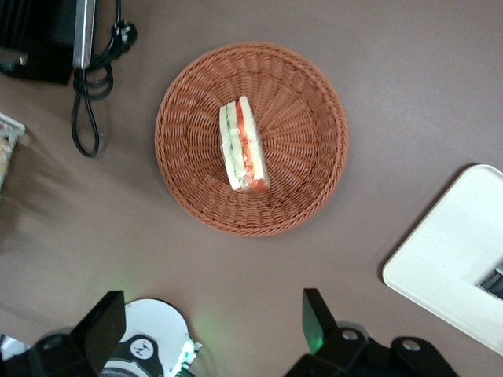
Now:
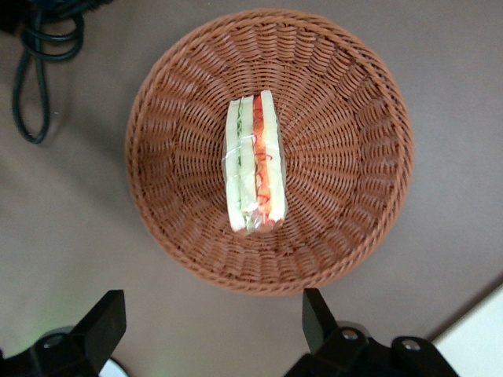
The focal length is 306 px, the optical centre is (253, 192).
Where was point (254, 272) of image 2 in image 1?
[255, 222]
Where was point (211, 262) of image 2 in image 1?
[225, 219]
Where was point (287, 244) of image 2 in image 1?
[276, 200]
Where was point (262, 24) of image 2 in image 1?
[232, 54]
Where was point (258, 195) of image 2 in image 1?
[245, 166]
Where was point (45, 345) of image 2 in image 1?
on the gripper
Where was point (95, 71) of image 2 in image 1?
[124, 100]
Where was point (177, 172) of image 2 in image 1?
[191, 161]
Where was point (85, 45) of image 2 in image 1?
[114, 83]
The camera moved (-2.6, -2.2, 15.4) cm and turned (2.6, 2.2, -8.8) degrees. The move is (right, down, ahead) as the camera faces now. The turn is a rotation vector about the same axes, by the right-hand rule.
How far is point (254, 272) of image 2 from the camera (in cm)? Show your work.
In image 1: (255, 222)
Lens distortion: small
Corrected for the turn = (255, 222) rotated by (-2.6, -2.2, 8.8) degrees = (238, 235)
Shift in y = 235 − 272 = -37 px
Pixels from centre = 235 − 192 = 43 px
Depth = (focal length × move down − pixels from centre × move ahead) / shift = (306 × (-2.2) − 43 × 15.4) / (-37) = (-673.2 − 662.2) / (-37) = -1335.4 / (-37) = 36.1 cm
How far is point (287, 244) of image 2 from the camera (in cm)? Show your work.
In image 1: (276, 200)
Lens distortion: small
Corrected for the turn = (276, 200) rotated by (-2.6, -2.2, 8.8) degrees = (262, 216)
Shift in y = 216 − 244 = -28 px
Pixels from centre = 216 − 192 = 24 px
Depth = (focal length × move down − pixels from centre × move ahead) / shift = (306 × (-2.2) − 24 × 15.4) / (-28) = (-673.2 − 369.6) / (-28) = -1042.8 / (-28) = 37.2 cm
